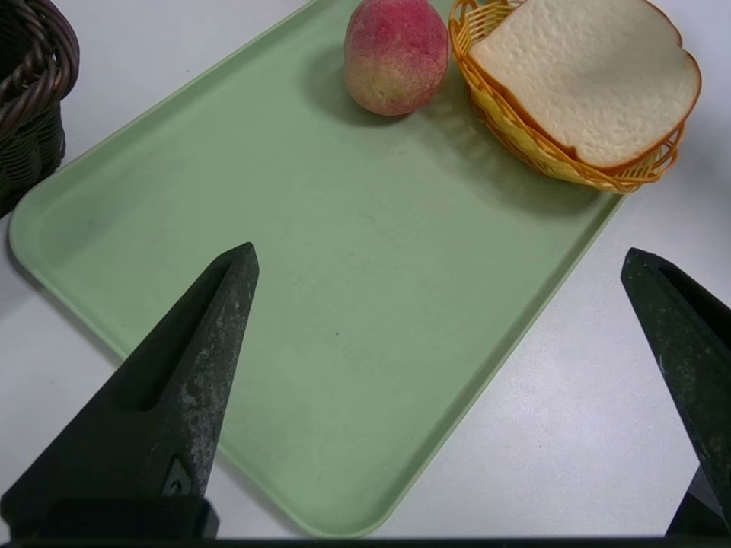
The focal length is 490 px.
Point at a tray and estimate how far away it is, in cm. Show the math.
Pixel: (419, 240)
Edge pixels: (147, 113), (486, 383)
Apparent size = √((486 − 147)² + (383 − 113)²) = 433 px
Physical size ≈ 27.2 cm
Distance from the camera = focal length × physical size ÷ apparent size = 490 × 27.2 ÷ 433 = 30.8 cm
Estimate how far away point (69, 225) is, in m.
0.283
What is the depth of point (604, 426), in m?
0.307
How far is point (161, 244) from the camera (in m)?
0.290
